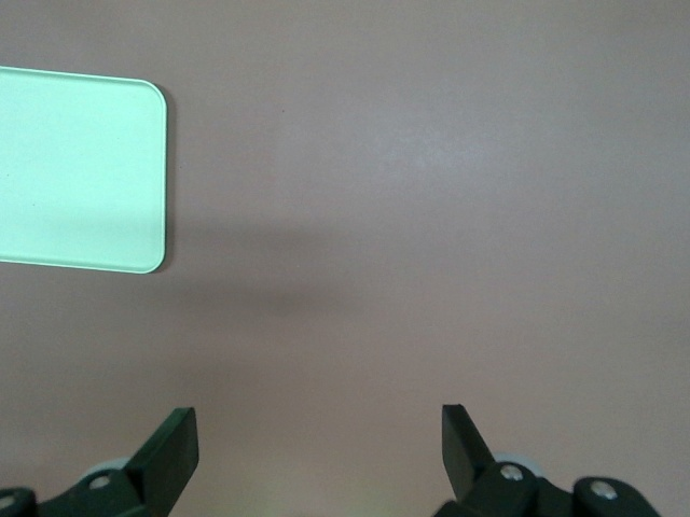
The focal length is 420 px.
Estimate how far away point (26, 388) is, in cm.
64.8
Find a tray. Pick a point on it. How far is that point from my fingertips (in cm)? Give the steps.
Where the fingertips would meet: at (320, 411), depth: about 16.4 cm
Tray: at (82, 137), depth: about 57.0 cm
Forward = object depth - fingertip depth = 57.0 - 16.4 = 40.6 cm
Right of the fingertips: about -35.5 cm
Down from the fingertips: about -22.9 cm
Straight-line distance = sqrt(forward^2 + right^2 + down^2) = sqrt(40.6^2 + (-35.5)^2 + (-22.9)^2) = 58.6 cm
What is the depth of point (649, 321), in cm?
61.3
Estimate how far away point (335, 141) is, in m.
0.570
